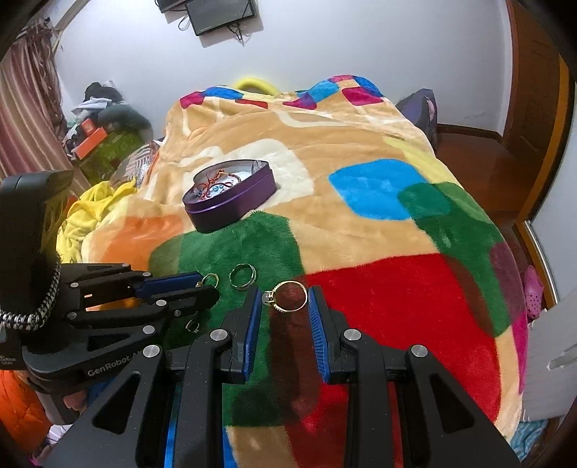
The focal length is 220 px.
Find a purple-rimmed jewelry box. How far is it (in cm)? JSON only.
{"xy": [221, 210], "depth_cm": 20.6}
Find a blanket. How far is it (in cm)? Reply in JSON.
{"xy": [367, 218], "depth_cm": 17.4}
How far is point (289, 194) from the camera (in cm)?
22.8
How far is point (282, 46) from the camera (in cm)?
99.5
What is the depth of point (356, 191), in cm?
20.4
